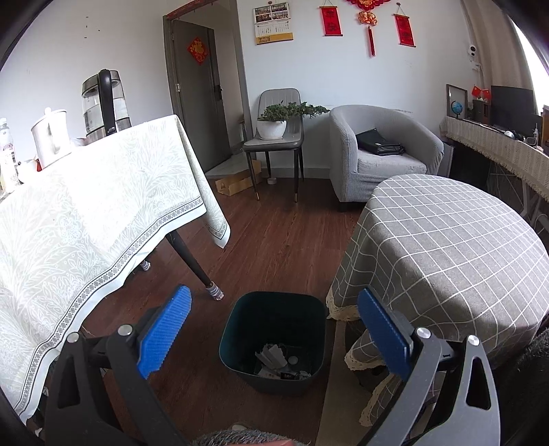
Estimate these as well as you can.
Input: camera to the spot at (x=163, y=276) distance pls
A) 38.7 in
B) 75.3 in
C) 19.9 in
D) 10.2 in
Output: A
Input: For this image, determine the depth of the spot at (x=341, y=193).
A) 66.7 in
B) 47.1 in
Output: B
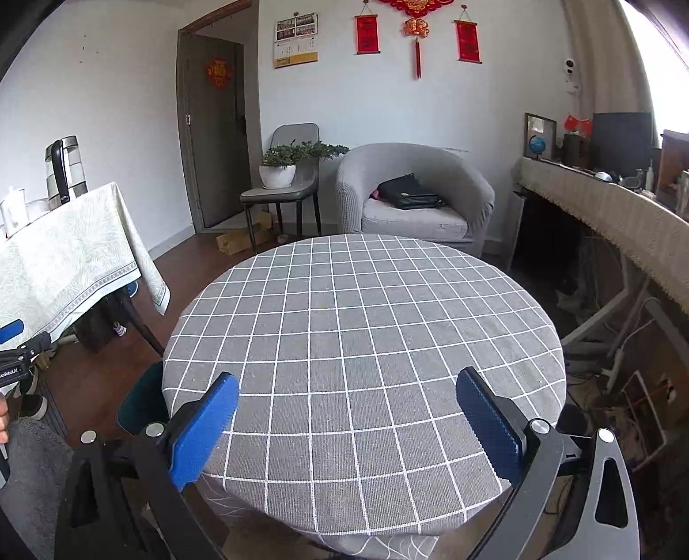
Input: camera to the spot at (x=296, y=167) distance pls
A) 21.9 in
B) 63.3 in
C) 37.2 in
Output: B
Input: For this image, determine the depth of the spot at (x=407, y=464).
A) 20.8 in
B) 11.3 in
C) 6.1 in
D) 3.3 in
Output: C
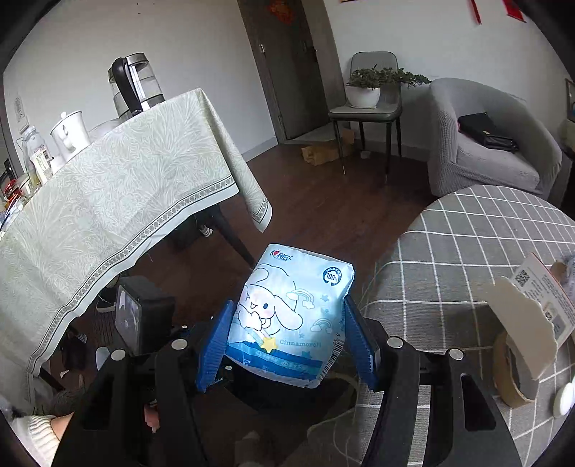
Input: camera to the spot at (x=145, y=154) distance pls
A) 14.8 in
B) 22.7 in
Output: A
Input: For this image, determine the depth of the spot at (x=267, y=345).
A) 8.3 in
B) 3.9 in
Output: B
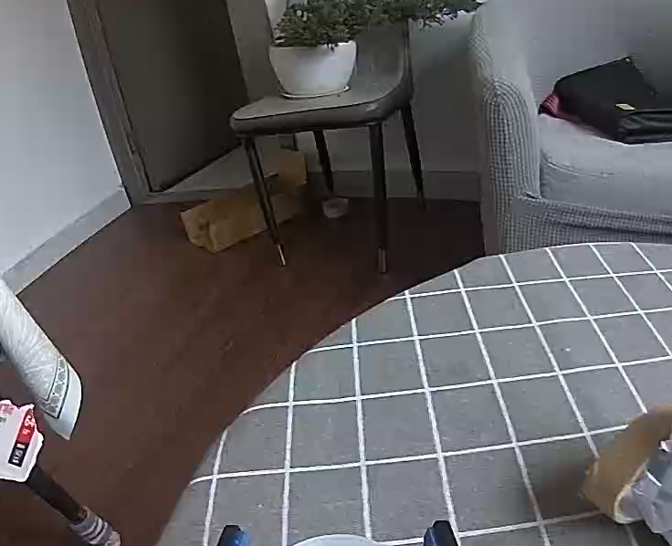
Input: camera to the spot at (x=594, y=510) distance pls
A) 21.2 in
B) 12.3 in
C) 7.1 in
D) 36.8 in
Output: C
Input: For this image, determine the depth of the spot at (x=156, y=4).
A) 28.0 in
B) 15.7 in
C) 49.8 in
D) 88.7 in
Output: D
